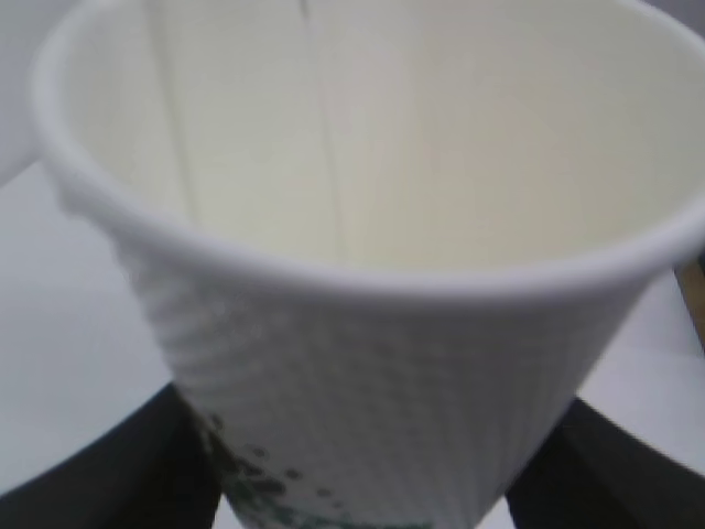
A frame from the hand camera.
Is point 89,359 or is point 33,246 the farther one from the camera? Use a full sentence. Out of point 89,359 and point 33,246, the one further from the camera is point 33,246.
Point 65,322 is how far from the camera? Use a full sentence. The distance between the lens and point 65,322 is 365 millimeters.
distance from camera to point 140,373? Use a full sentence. The estimated depth of point 140,373 from the camera is 330 millimeters.
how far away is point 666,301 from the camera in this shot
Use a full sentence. Seen from the camera, point 666,301 lies at a depth of 374 millimeters.
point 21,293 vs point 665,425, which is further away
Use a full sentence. Comparing point 665,425 and point 21,293, the more distant object is point 21,293.
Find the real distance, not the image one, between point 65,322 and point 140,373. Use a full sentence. The estimated distance from point 140,373 to point 65,322 is 77 millimeters.
